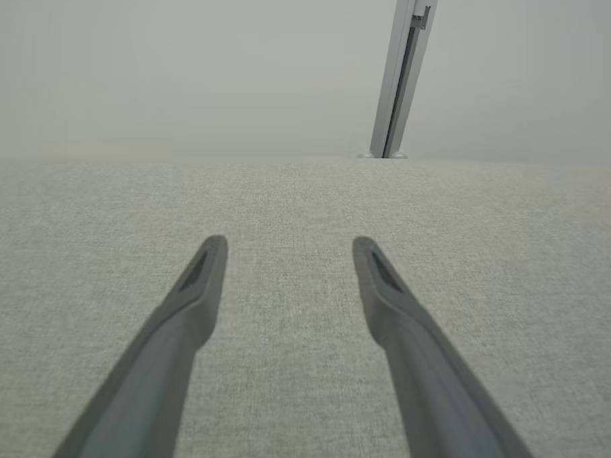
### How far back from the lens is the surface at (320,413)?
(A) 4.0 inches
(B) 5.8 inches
(B)

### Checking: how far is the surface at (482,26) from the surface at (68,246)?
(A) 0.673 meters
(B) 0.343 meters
(A)

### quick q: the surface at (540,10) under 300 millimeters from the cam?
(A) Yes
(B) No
(B)

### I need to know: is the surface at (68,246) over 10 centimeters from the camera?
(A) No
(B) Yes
(B)

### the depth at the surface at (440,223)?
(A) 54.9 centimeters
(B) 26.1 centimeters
(B)

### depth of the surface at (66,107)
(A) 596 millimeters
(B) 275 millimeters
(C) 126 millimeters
(A)

